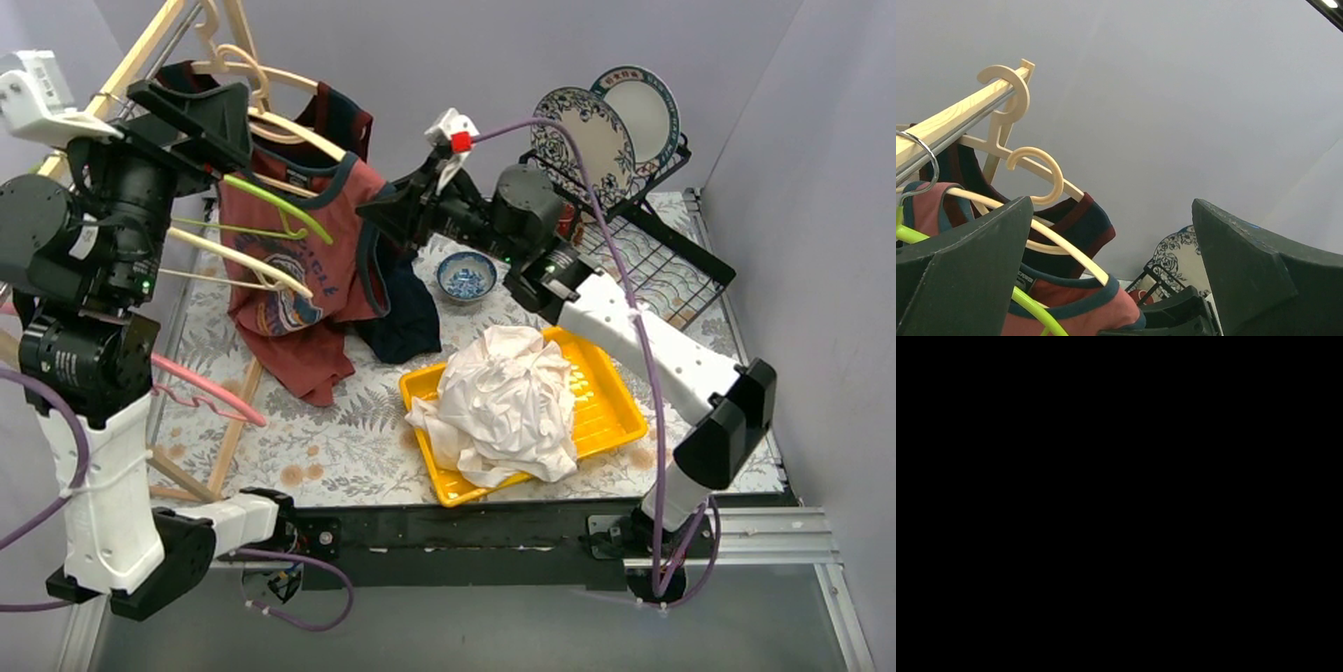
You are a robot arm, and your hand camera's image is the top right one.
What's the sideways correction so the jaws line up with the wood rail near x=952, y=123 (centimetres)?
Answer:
15.0 centimetres to the left
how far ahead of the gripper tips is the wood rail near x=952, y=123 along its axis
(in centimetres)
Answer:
11.3 centimetres
